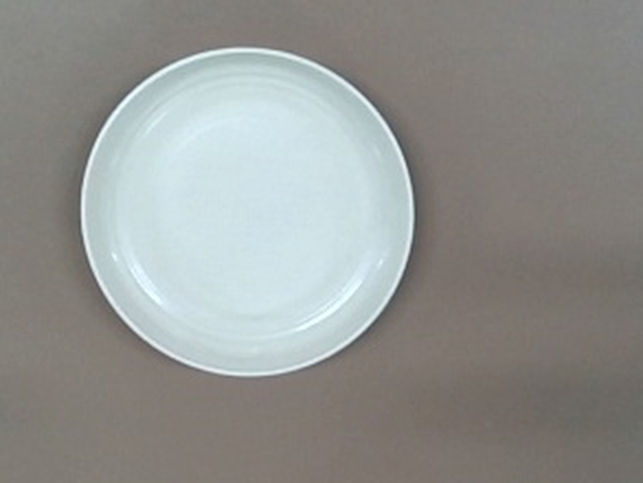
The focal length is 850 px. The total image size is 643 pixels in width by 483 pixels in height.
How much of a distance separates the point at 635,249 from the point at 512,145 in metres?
0.105

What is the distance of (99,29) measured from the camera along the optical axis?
50.9 centimetres

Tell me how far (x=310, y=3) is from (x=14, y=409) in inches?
12.73

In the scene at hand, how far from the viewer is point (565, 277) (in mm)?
546

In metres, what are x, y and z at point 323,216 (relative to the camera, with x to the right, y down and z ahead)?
(0.001, -0.015, 0.530)

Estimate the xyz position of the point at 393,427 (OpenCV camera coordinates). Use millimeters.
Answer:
(48, 125, 564)

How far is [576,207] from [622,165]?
3.8 centimetres

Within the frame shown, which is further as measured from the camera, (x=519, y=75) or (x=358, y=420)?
(x=358, y=420)

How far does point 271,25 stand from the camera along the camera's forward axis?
0.511 metres

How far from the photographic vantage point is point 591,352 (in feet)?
1.824

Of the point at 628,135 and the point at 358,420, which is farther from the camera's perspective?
the point at 358,420

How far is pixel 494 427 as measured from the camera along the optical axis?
0.565 metres

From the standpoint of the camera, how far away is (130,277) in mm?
528

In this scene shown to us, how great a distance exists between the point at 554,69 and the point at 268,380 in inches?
10.42

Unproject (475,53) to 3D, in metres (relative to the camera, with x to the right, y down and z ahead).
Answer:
(0.092, -0.111, 0.517)

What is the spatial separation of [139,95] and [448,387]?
269mm

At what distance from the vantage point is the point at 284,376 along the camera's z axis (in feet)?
1.822

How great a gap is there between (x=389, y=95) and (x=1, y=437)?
34.0cm

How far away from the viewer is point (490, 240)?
0.540 meters

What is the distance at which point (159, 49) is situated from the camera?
51.2cm

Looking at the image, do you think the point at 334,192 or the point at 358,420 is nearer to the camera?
the point at 334,192
